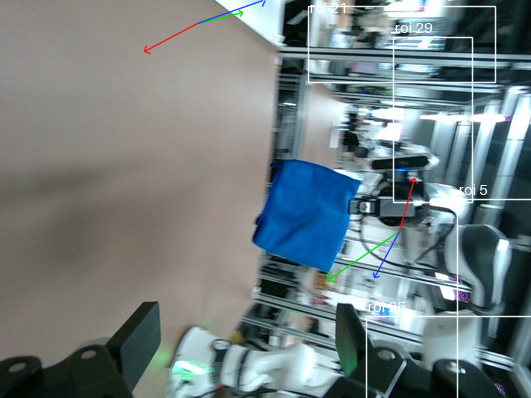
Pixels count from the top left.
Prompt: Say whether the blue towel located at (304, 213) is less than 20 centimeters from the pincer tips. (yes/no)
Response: No

